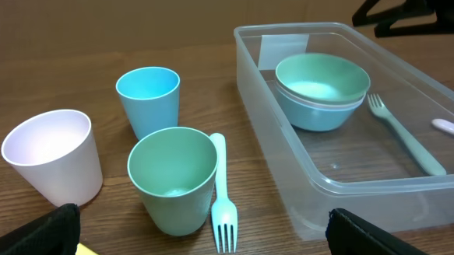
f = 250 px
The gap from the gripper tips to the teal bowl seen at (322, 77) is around 14.5 in.
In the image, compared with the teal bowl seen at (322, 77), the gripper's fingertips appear lower.
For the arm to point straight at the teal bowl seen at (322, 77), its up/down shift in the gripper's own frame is 1.2 in down.
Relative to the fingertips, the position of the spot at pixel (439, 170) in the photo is higher.
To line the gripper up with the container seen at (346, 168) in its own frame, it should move 6.7 in to the right and 4.2 in down.
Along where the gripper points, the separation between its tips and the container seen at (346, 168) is 7.2 in.
